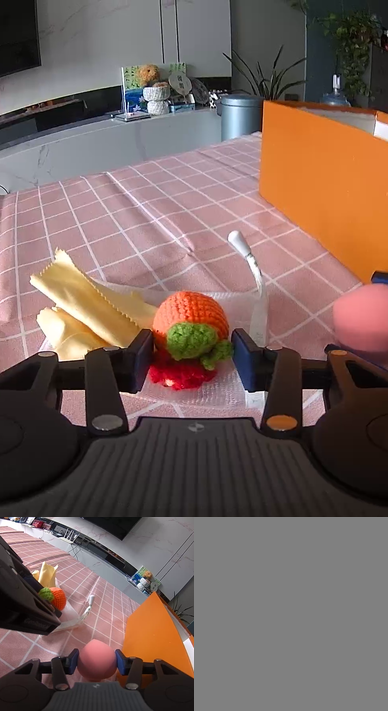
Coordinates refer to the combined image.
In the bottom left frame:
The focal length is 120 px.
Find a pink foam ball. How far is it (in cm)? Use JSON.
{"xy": [97, 663], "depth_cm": 11.1}
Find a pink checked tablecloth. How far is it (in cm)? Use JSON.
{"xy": [107, 605], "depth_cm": 33.4}
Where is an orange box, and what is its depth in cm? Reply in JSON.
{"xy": [155, 637], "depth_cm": 15.8}
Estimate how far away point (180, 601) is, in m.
1.634
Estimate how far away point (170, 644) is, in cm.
11.9
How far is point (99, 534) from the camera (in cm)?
126.1
